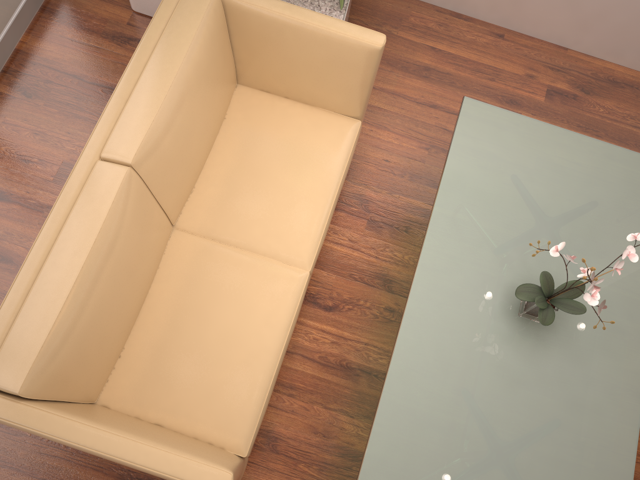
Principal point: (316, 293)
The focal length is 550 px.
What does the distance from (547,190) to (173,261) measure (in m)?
1.55

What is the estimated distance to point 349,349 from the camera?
257 cm

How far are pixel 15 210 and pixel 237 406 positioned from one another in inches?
59.8

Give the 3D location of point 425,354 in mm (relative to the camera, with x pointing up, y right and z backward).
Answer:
(-223, 398, -2010)

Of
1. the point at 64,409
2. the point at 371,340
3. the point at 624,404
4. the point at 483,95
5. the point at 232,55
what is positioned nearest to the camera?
the point at 64,409

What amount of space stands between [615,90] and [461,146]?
1.51m

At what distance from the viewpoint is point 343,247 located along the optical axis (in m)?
2.72

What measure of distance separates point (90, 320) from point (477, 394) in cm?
135

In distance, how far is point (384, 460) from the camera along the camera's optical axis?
189 cm

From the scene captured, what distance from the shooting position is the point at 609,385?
203cm

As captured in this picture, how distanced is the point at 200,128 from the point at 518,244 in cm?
133

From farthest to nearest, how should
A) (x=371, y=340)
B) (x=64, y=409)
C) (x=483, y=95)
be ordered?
(x=483, y=95) > (x=371, y=340) > (x=64, y=409)

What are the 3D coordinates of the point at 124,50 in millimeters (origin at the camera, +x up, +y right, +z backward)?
(1296, -1025, -2947)

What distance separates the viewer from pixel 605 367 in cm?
205

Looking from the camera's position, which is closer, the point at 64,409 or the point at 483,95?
the point at 64,409

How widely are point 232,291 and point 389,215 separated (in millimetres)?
1018

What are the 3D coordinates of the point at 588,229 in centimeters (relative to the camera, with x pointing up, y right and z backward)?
(26, 110, -222)

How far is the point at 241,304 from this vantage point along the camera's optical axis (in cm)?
215

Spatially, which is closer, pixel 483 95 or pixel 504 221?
pixel 504 221

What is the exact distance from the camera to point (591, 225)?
223cm

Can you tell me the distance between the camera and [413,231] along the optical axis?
109 inches

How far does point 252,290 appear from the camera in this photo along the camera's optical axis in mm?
2172
